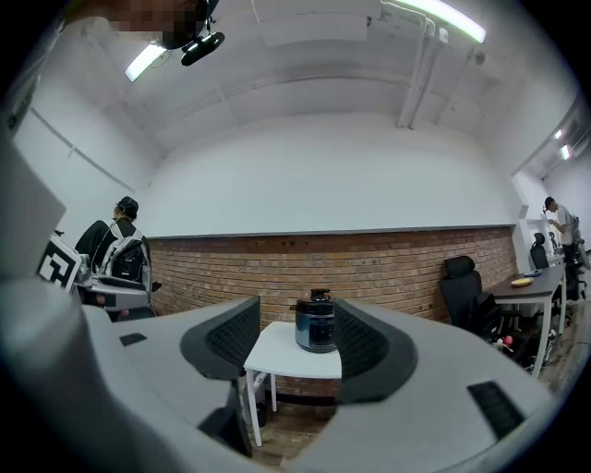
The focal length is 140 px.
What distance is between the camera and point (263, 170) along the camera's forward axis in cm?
128.2

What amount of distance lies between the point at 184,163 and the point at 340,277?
2.503 meters

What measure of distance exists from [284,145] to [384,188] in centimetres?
109.1

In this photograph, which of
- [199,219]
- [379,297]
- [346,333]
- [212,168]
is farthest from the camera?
[212,168]

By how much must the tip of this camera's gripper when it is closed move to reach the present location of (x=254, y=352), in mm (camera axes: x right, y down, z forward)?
(-173, 476, 378)

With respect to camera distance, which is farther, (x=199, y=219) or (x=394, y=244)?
(x=199, y=219)

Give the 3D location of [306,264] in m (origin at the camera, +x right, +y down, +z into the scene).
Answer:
(0.081, 0.259, 1.063)

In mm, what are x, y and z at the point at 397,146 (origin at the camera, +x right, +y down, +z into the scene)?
(1117, -932, 1194)

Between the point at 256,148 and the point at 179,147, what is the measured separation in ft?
5.933

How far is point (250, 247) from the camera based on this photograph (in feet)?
3.888

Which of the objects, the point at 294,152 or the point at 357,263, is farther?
the point at 294,152

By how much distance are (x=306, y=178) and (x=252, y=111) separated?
4.668 ft

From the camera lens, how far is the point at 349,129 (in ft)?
4.447

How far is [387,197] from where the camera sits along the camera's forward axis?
3.320ft

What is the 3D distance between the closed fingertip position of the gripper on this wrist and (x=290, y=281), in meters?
0.987

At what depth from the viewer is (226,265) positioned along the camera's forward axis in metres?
1.159

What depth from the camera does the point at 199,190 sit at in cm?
134.3

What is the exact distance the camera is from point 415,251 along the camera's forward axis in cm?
95.6

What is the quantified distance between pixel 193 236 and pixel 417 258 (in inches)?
79.65

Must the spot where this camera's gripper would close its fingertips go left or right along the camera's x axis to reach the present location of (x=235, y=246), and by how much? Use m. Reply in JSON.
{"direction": "left", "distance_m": 0.546}

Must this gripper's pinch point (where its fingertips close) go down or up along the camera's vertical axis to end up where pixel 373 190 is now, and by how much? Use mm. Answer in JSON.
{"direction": "up", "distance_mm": 389}

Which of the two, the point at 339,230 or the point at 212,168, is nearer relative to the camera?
the point at 339,230

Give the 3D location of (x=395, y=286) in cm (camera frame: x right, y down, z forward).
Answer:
(76.7, 42.7, 89.8)

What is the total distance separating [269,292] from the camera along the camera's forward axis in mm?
1028

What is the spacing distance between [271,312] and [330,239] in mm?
729

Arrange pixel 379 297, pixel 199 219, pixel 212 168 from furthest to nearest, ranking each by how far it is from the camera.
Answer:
pixel 212 168 > pixel 199 219 > pixel 379 297

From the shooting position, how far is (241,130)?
1634 millimetres
